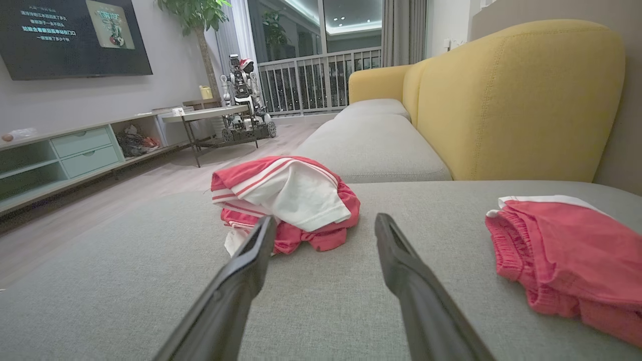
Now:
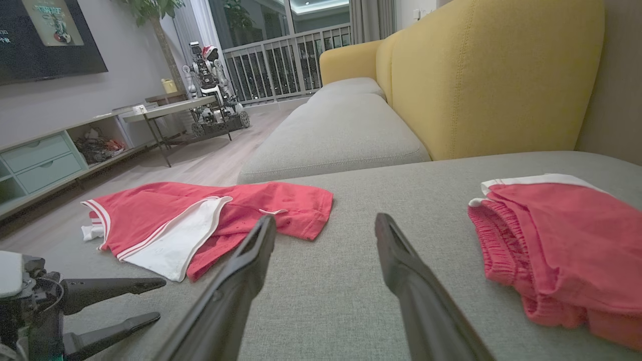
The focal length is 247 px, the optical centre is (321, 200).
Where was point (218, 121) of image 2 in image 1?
[247, 129]
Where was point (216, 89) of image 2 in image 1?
[249, 99]
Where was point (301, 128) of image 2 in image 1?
[331, 141]
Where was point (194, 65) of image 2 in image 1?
[231, 75]
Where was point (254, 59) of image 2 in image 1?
[286, 74]
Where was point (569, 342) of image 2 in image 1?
[564, 329]
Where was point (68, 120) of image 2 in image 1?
[112, 115]
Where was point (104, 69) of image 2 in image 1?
[149, 72]
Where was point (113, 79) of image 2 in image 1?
[156, 82]
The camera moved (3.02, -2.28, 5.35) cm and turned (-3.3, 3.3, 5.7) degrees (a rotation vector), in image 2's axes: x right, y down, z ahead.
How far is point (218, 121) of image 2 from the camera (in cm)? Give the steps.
In image 1: (247, 129)
Lens distortion: small
Corrected for the turn = (247, 129) rotated by (3.3, -3.3, -5.7) degrees = (222, 121)
Disparity in x = 222 − 218 = 4 px, too small to triangulate
Depth ≈ 298.7 cm
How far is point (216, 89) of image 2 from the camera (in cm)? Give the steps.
In image 1: (249, 99)
Lens distortion: small
Corrected for the turn = (249, 99) rotated by (3.3, -3.3, -5.7) degrees = (220, 89)
Disparity in x = 220 − 216 = 4 px, too small to triangulate
Depth ≈ 281.0 cm
